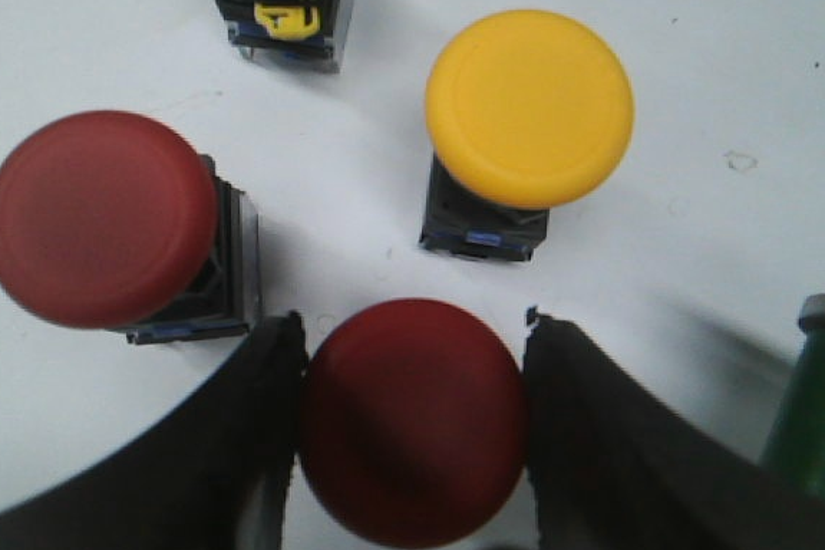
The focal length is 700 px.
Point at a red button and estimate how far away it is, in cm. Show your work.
Position in the image: (412, 420)
Edge pixels: (412, 299), (412, 549)
Apparent size = 549 − 299 = 250 px
Real size ≈ 3.9 cm
Distance from the camera = focal length × real size ÷ apparent size = 700 × 3.9 ÷ 250 = 10.9 cm
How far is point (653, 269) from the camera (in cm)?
19.8
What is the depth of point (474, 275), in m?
0.196
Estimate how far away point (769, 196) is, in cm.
20.4
